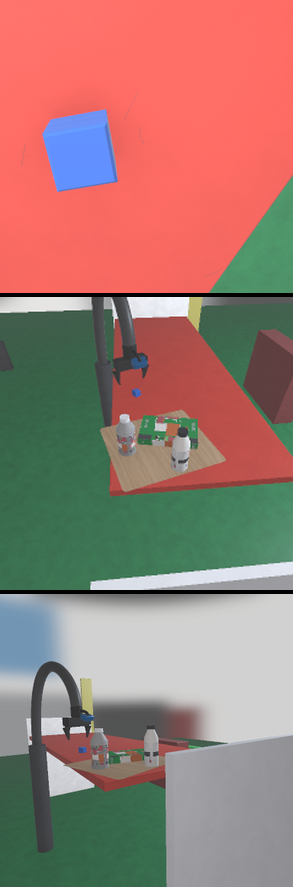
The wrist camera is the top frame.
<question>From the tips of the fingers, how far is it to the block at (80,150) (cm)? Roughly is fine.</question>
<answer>Measured from the fingertips, the block at (80,150) is 5 centimeters away.</answer>
